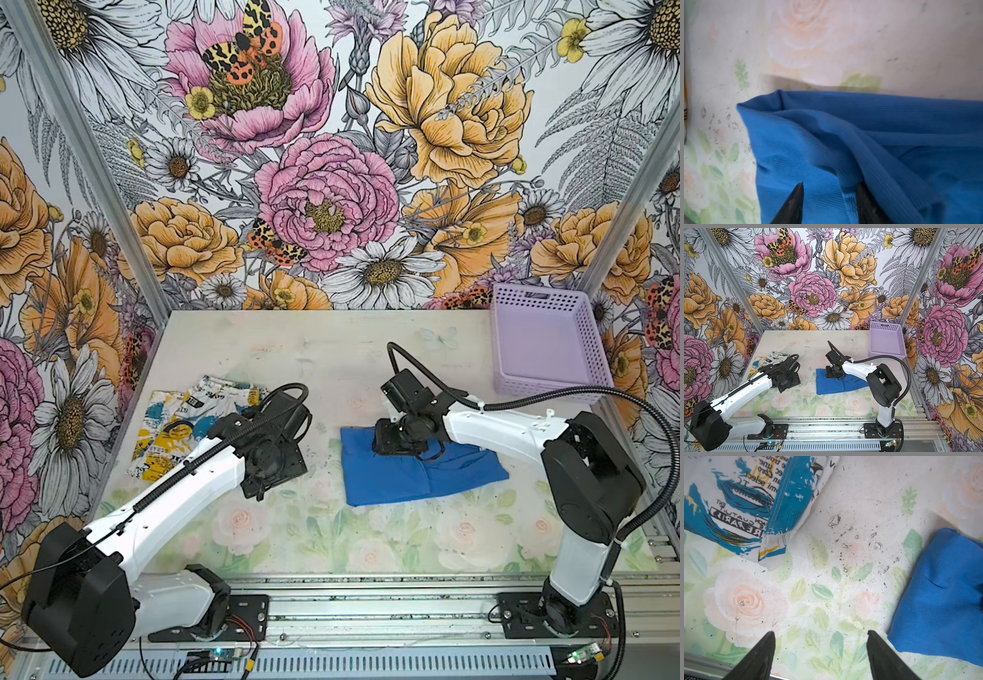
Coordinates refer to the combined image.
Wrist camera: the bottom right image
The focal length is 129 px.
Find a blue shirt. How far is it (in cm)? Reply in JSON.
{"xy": [950, 594], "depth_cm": 18.9}
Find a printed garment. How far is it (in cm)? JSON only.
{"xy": [722, 495], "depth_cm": 11.8}
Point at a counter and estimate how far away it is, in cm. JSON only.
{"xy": [822, 584], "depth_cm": 18.7}
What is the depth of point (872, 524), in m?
0.178
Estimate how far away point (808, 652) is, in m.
0.205
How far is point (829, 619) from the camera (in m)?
0.198
